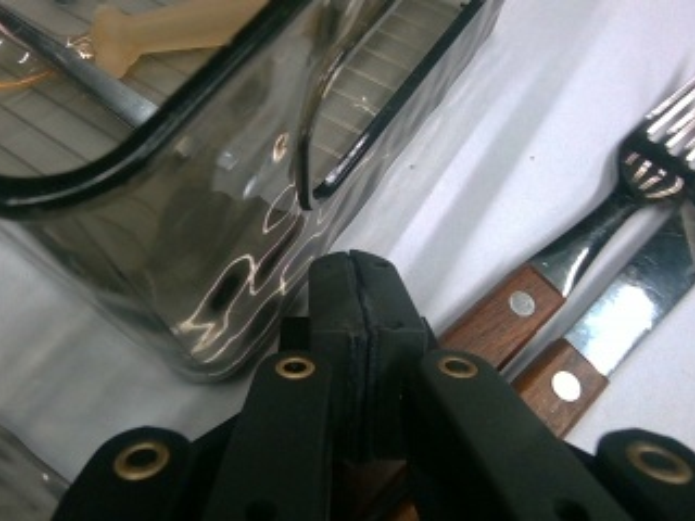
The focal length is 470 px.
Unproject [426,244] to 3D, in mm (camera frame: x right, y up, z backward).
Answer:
(20, 4, -125)

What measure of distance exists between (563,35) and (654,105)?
0.122 ft

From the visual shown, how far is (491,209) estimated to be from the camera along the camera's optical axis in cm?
13.1

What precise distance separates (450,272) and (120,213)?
0.094m

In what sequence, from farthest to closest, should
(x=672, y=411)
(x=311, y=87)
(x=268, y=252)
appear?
(x=672, y=411)
(x=268, y=252)
(x=311, y=87)

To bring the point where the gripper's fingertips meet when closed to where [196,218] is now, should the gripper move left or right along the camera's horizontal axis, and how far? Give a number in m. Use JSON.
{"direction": "left", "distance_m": 0.016}

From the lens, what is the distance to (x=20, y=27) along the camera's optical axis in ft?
0.442

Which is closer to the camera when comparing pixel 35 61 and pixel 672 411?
pixel 672 411

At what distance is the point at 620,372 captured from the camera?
115mm

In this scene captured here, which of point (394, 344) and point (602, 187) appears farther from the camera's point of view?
point (602, 187)

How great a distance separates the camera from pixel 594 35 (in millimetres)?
166

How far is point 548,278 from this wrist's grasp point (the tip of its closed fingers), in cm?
4.9

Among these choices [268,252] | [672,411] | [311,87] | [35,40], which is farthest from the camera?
[35,40]

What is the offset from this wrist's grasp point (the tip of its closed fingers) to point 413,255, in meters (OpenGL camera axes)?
(0.018, 0.009, -0.009)

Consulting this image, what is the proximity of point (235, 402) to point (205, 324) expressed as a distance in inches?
1.34

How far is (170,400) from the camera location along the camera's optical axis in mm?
102

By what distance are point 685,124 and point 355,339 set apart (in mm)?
136

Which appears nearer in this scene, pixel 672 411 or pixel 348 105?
pixel 672 411

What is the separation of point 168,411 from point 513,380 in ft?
0.249

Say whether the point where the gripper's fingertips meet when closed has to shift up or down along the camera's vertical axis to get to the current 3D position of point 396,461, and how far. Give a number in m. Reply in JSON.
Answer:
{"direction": "down", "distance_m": 0.026}

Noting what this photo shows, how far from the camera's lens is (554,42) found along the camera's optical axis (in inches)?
6.44

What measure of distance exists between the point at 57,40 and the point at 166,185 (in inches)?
5.63

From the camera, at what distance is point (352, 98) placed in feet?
0.474

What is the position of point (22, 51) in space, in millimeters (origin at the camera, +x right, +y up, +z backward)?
(-101, 65, -137)

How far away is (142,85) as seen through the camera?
0.139 metres

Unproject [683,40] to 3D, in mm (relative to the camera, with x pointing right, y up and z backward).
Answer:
(112, 74, -169)

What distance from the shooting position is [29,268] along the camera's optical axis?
0.112m
